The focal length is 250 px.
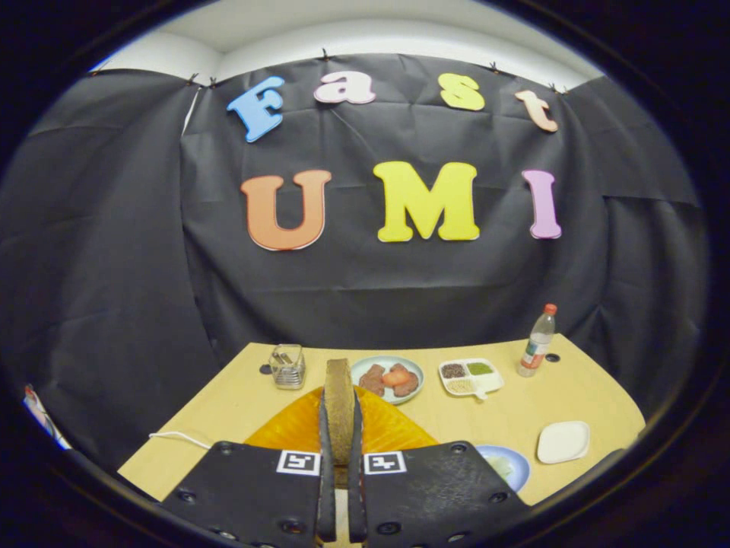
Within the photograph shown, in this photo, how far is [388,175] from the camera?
2.526 feet

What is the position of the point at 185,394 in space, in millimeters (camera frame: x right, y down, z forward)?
(-692, 543, 643)

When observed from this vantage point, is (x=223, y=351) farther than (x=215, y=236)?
Yes

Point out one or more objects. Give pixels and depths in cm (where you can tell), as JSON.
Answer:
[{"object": "wooden table", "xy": [220, 411], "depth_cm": 38.6}, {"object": "blue plate", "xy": [518, 466]}, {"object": "clear bottle", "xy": [537, 341]}, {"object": "glass holder", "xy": [287, 366]}, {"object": "white compartment tray", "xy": [471, 377], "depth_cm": 53.3}, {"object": "white cable", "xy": [179, 436]}]

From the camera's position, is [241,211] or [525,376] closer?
[525,376]

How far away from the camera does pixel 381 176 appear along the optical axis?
2.533 feet

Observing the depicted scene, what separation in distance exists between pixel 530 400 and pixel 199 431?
29.02 inches

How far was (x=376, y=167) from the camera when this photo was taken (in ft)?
2.517

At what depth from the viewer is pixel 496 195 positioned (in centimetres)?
75.7

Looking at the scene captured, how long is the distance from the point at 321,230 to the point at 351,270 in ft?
0.604

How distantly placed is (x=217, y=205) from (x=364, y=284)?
0.644 m

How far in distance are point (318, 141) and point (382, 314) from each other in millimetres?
756

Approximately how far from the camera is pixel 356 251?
2.658ft

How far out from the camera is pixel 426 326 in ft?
2.742

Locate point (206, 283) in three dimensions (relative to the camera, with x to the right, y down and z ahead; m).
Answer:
(-0.615, 0.040, 0.809)

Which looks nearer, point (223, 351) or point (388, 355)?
point (388, 355)

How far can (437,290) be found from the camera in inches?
31.97

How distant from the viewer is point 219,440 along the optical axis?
0.964 ft
